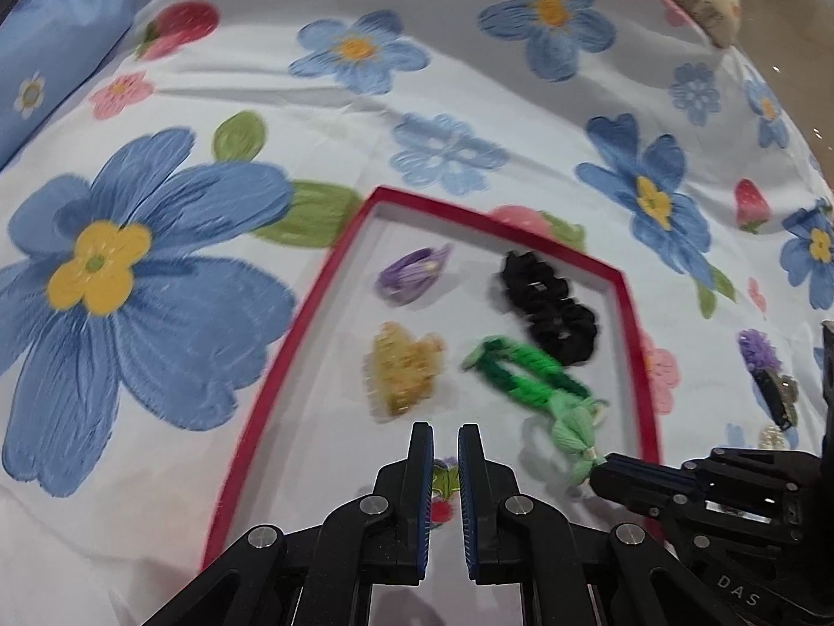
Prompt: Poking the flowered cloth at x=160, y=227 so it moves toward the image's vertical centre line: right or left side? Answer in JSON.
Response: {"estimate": "left"}

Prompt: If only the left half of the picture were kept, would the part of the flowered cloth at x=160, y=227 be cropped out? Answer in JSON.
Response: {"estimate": "no"}

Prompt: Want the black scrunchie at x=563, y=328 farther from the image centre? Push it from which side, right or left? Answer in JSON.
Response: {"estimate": "left"}

